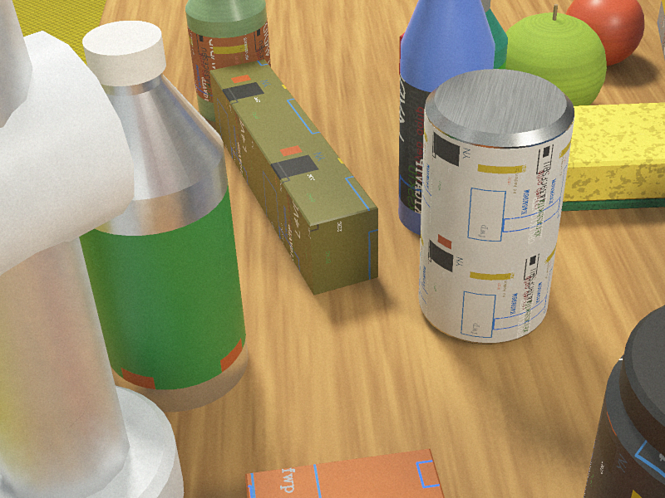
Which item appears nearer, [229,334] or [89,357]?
[89,357]

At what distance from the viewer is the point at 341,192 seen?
50.4cm

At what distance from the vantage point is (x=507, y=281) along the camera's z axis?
0.449 m

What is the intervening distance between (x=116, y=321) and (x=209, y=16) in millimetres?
262

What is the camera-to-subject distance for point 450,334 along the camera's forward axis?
0.477 meters

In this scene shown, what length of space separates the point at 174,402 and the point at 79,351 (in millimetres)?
118

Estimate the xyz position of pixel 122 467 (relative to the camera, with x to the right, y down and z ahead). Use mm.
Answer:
(-83, 86, 380)

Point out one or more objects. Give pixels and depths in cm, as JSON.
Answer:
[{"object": "ball", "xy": [613, 25], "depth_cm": 66.5}, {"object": "bottle", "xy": [165, 236], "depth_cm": 38.8}]

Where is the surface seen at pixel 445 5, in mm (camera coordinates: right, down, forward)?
(56, -120, 472)

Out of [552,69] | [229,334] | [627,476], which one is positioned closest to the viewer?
[627,476]

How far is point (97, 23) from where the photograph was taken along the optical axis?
2838 mm

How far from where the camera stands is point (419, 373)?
0.464 m

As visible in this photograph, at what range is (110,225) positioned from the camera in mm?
385

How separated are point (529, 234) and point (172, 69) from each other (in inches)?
14.88

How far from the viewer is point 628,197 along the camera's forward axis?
0.559 metres

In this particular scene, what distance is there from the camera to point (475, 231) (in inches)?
17.04

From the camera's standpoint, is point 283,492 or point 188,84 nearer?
point 283,492

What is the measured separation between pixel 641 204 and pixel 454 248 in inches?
6.81
